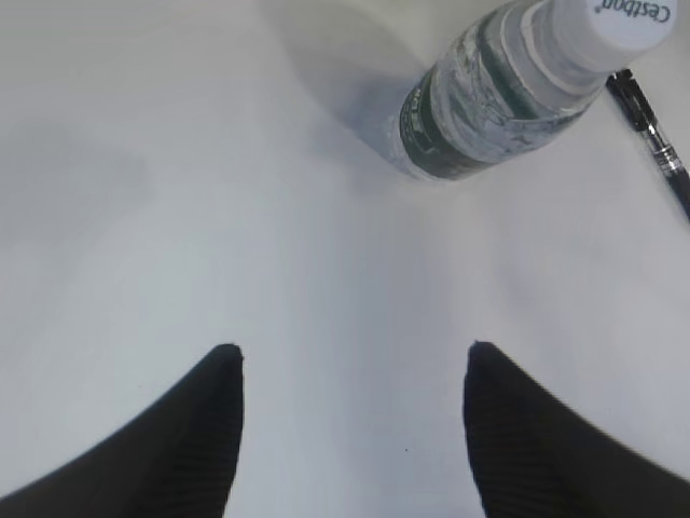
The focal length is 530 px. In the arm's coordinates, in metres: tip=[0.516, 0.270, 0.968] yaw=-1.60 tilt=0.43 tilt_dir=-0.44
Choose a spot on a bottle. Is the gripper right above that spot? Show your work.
Bottle: pixel (528, 69)
Spot straight below the gripper: (292, 303)
Offset right in the image ~ 0.067 m
Offset up in the image ~ 0.092 m
Image right, in the arm's axes = (cos(yaw), sin(yaw)) = (cos(-1.60), sin(-1.60)) = (-0.029, -1.000)
Image up, in the arm's axes = (-sin(yaw), cos(yaw)) = (1.000, -0.029)
Move = offset right * image right + offset up * image up = 0.067 * (-0.029, -1.000) + 0.092 * (1.000, -0.029) = (0.090, -0.070) m
Target = tip + move = (0.516, 0.270) + (0.090, -0.070) = (0.606, 0.200) m
Length of the move = sqrt(0.090**2 + (-0.070)**2) = 0.114 m
Lined up (within 0.02 m)? 0.114 >= 0.02, so no
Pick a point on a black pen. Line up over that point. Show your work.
Black pen: pixel (621, 83)
Spot straight below the gripper: (292, 303)
Offset right in the image ~ 0.205 m
Offset up in the image ~ 0.138 m
Image right, in the arm's axes = (cos(yaw), sin(yaw)) = (cos(-1.60), sin(-1.60)) = (-0.029, -1.000)
Image up, in the arm's axes = (-sin(yaw), cos(yaw)) = (1.000, -0.029)
Move = offset right * image right + offset up * image up = 0.205 * (-0.029, -1.000) + 0.138 * (1.000, -0.029) = (0.132, -0.209) m
Target = tip + move = (0.516, 0.270) + (0.132, -0.209) = (0.648, 0.061) m
Length of the move = sqrt(0.132**2 + (-0.209)**2) = 0.247 m
Lined up already (within 0.02 m)? 0.247 >= 0.02, so no
